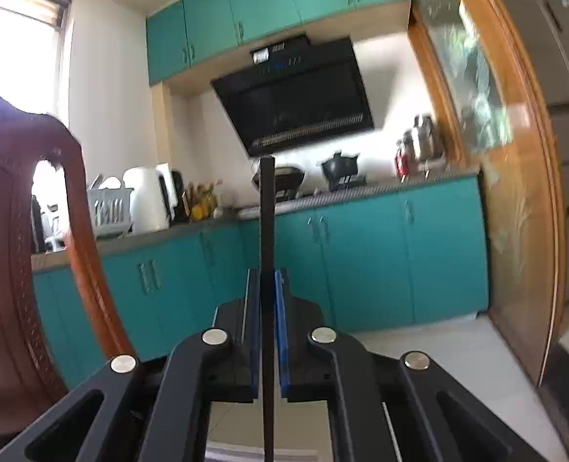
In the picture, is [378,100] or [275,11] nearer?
[275,11]

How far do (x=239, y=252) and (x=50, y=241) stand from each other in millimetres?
944

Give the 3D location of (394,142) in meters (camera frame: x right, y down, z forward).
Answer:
(0.715, -0.557, 1.784)

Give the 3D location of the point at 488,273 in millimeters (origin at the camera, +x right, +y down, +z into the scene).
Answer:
(1046, 244, 1280)

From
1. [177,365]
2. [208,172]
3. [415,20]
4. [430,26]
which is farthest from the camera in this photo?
[208,172]

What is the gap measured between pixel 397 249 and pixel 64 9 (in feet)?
7.856

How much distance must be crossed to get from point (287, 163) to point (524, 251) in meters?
1.541

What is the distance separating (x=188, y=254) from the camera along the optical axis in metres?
1.168

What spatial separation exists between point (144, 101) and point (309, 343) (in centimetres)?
207.0

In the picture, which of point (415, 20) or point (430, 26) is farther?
point (415, 20)

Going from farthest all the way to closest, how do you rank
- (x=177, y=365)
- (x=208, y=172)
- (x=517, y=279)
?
(x=208, y=172) → (x=517, y=279) → (x=177, y=365)

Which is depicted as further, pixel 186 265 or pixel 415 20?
pixel 415 20

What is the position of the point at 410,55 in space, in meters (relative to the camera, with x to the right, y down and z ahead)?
(0.878, -1.162, 1.663)

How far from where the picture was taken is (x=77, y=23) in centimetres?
112.8

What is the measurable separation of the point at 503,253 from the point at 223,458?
4.387 feet

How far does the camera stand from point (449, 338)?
4.098ft

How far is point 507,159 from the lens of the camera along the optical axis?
0.895m

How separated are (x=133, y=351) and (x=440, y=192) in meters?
1.376

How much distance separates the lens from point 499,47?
25.49 inches

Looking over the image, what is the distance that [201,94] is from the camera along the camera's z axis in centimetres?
212.7

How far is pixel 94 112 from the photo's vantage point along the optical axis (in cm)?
131.6

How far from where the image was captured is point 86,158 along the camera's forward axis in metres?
1.256

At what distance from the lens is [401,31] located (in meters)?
1.615
